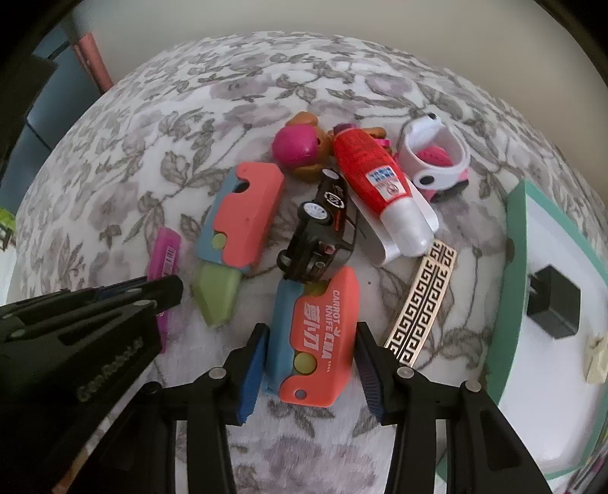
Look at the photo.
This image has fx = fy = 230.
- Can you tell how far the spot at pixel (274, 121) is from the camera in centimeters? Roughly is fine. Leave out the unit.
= 18
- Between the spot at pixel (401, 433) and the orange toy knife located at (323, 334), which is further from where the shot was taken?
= orange toy knife located at (323, 334)
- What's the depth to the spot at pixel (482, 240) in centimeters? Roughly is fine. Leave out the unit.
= 14
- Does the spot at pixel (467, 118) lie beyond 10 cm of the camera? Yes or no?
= Yes.
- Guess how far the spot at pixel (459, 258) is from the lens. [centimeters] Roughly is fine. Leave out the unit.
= 13
